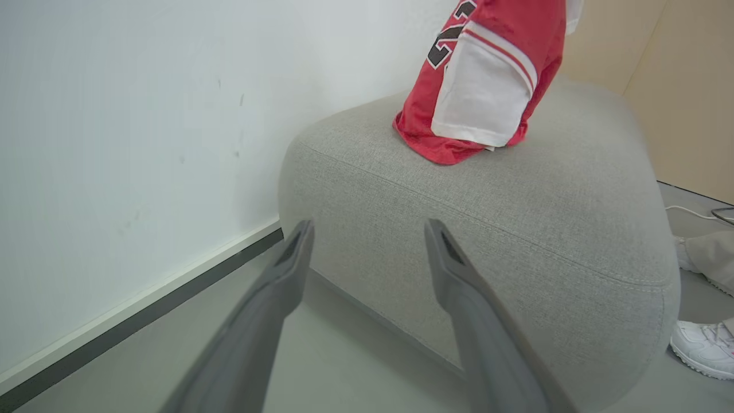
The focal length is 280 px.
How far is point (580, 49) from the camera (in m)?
1.019
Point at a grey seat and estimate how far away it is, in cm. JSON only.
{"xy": [546, 205], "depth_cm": 30.6}
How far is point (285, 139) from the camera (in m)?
0.588
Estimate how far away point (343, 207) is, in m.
0.387
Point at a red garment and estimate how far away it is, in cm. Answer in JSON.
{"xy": [508, 32], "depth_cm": 29.3}
